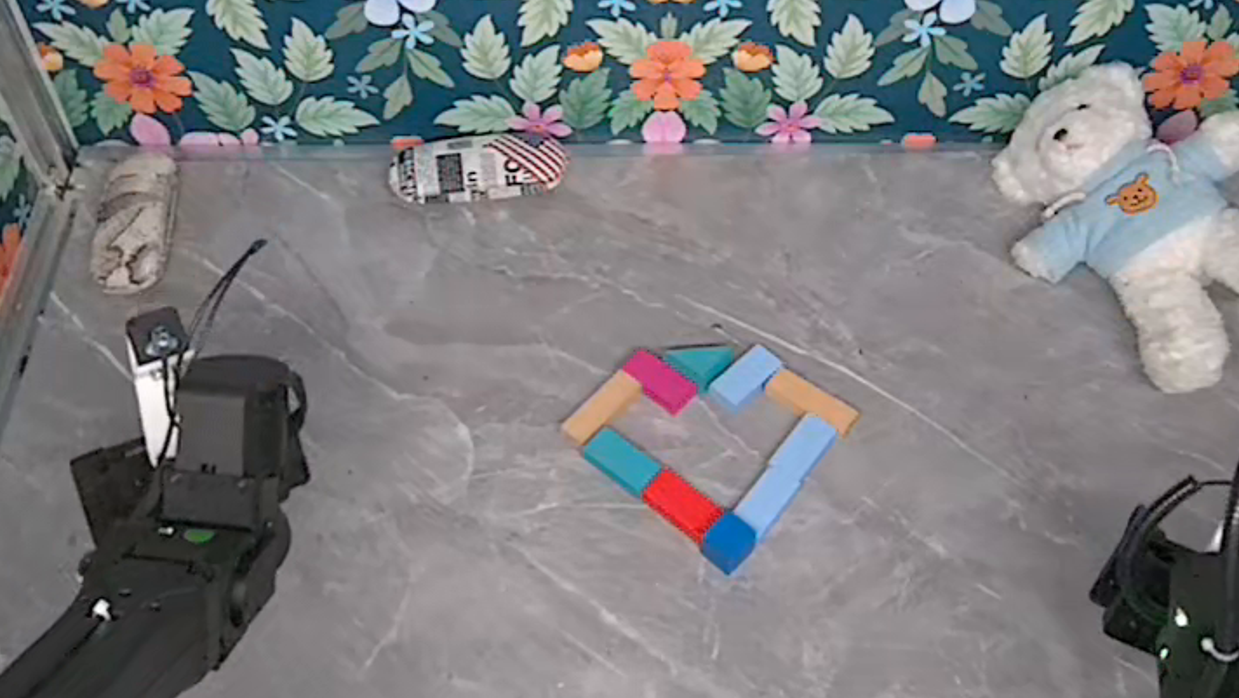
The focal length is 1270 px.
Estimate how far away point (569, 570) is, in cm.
95.9
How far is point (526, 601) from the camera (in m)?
0.94
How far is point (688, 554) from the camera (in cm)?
96.6
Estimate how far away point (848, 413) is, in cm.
102.7
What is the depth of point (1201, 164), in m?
1.07
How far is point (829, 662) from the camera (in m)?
0.91
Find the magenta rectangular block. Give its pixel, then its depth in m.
(662, 383), 1.050 m
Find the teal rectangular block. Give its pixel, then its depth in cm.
(613, 451), 101.7 cm
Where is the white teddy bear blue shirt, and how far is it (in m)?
(1131, 199), 1.077 m
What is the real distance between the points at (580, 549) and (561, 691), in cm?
11.1
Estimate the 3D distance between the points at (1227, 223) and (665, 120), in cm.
50.4
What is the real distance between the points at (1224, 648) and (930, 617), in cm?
31.4
